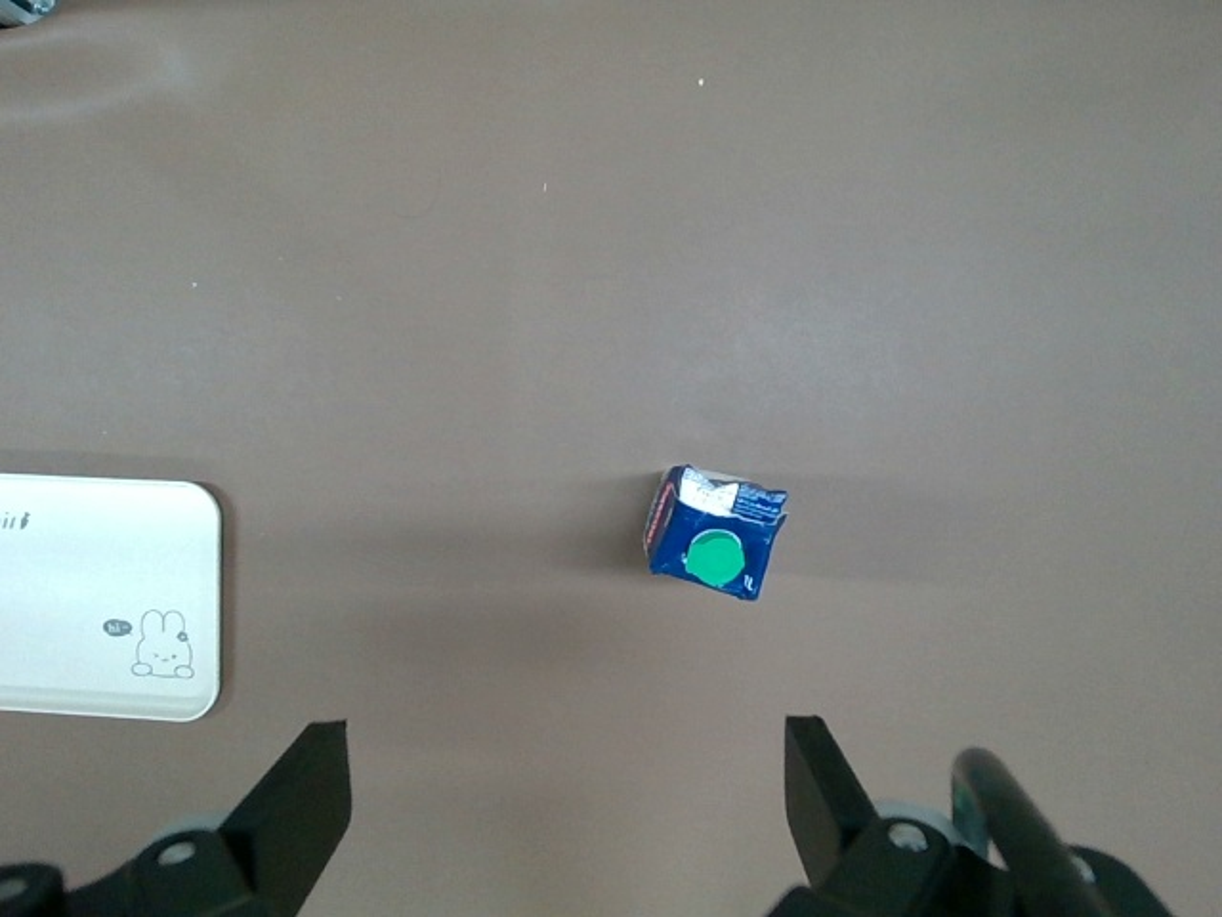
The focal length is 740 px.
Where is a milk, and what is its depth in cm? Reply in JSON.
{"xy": [716, 537], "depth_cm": 43.3}
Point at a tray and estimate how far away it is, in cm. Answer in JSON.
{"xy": [96, 575], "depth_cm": 66.7}
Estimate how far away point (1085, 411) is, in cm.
60.3
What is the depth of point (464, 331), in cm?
63.9
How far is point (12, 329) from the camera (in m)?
0.670
